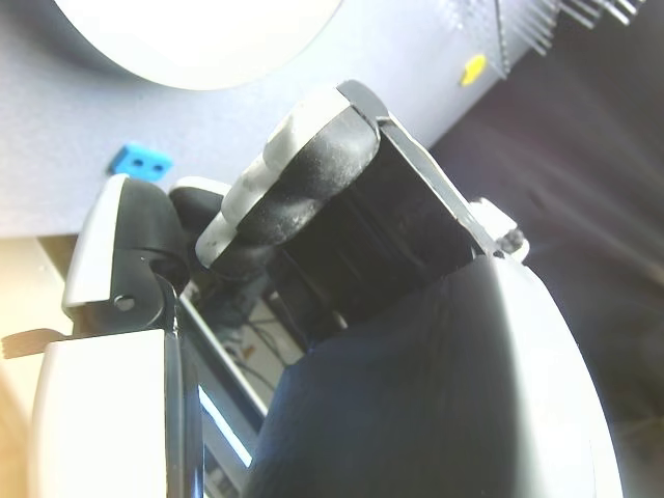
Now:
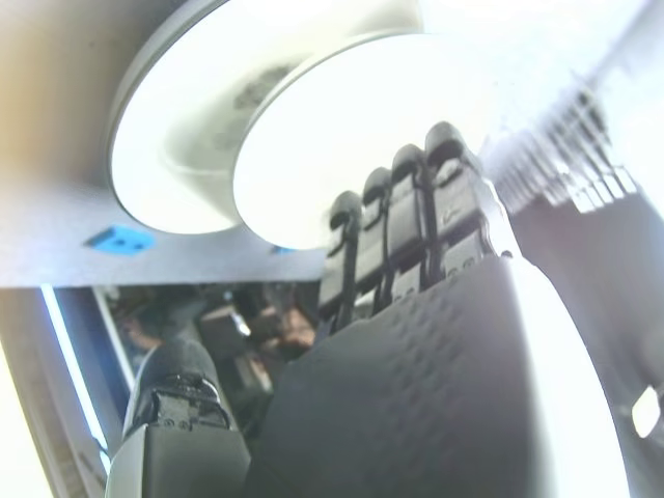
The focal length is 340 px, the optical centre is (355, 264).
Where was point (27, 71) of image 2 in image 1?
out of view
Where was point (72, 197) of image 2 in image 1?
[70, 105]
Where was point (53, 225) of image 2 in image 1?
[67, 147]
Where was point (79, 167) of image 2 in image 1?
[61, 60]
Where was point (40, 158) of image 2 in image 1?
[19, 50]
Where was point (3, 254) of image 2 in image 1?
[36, 189]
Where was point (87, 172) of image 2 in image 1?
[71, 67]
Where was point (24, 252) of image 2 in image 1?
[54, 186]
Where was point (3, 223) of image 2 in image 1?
[19, 146]
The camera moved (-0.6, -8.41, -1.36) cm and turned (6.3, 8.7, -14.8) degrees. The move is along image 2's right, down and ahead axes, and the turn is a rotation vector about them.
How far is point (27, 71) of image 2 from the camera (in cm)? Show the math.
In image 1: out of view, so can't triangulate
Estimated depth ≈ 13.1 cm
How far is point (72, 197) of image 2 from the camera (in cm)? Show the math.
In image 1: (70, 105)
Lens distortion: small
Without the rotation = (70, 105) rotated by (-6.3, -8.7, 14.8) degrees = (44, 52)
Parallax in y = 52 - 197 = -145 px
Pixels from centre = 52 - 264 = -212 px
Depth = (focal length × move down - pixels from centre × move ahead) / parallax = (340 × (-8.41) - (-212) × (-1.36)) / (-145) = (-2859.4 - 288.32) / (-145) = -3147.72 / (-145) = 21.7 cm
